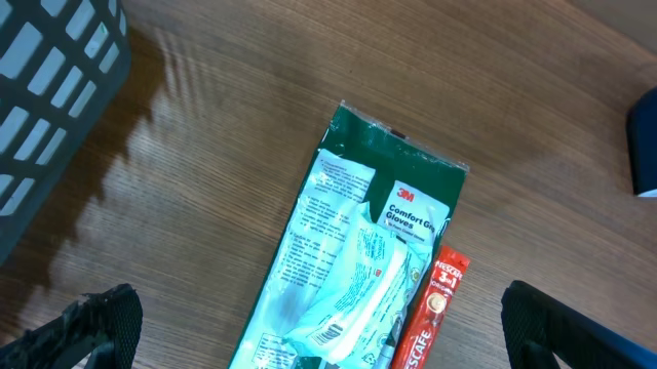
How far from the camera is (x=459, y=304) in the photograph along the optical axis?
12.22 inches

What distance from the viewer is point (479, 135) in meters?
0.34

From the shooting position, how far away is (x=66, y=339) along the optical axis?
66 millimetres

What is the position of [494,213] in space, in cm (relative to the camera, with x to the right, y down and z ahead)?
(16.4, 2.9, 33.1)

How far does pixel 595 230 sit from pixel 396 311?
0.852 feet

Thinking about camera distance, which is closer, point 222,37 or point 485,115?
point 222,37

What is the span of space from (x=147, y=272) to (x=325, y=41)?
0.26 m

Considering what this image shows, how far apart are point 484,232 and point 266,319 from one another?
220 millimetres

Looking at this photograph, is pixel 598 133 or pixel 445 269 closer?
pixel 445 269

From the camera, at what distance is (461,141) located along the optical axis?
33.4cm

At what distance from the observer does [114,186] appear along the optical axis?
0.27 metres

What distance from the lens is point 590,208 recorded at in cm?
35.5

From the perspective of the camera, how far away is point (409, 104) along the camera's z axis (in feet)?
1.07

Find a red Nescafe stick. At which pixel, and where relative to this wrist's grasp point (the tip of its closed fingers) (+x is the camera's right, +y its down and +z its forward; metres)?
[436, 309], offset (0.095, 0.076, 0.197)

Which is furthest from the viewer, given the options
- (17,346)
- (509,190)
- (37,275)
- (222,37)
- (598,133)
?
(598,133)

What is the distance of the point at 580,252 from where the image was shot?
345mm

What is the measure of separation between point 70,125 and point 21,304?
0.459 ft

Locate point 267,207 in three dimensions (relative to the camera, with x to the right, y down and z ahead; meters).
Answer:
(-0.053, 0.020, 0.288)
